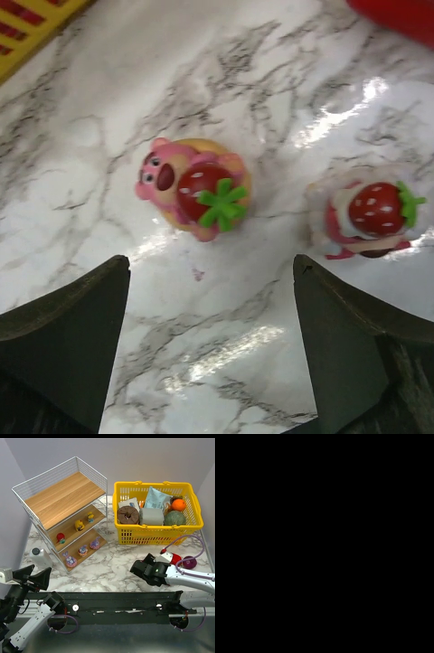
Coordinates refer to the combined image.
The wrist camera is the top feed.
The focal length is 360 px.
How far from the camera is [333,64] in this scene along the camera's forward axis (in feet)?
0.63

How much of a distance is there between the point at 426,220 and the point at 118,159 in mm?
183

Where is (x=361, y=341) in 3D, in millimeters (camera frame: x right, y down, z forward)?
(31, 27, 76)

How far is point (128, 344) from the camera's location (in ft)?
0.77

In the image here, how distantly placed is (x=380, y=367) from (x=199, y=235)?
0.422 ft

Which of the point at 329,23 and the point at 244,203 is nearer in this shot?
the point at 244,203

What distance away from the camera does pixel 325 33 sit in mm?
192

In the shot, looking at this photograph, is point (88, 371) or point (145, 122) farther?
point (145, 122)

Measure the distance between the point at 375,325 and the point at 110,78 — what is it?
0.21 m

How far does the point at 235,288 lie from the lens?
0.21 m

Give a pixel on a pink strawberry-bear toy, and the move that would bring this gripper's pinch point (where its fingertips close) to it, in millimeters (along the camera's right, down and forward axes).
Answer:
[193, 187], offset (-8, -34, 10)

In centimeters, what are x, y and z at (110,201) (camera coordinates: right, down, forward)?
(-6.9, -1.0, 23.1)

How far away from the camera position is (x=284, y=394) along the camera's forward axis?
209 mm

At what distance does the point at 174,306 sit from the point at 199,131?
10.9cm

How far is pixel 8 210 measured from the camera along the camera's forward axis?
252 mm

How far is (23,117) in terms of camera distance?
0.24 metres

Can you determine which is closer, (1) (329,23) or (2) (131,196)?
(1) (329,23)

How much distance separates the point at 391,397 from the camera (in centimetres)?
6.3

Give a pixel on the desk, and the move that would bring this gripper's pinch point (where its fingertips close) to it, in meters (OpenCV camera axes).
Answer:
(33,218), offset (-0.124, -0.019, 0.098)
